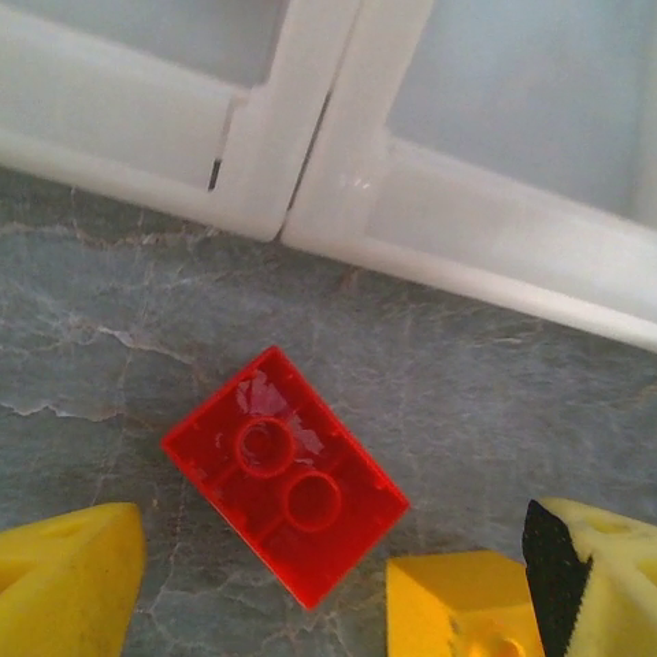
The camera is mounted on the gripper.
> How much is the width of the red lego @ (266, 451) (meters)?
0.031 metres.
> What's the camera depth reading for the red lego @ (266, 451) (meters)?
0.118 metres.
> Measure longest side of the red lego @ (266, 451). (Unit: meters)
0.047 metres.
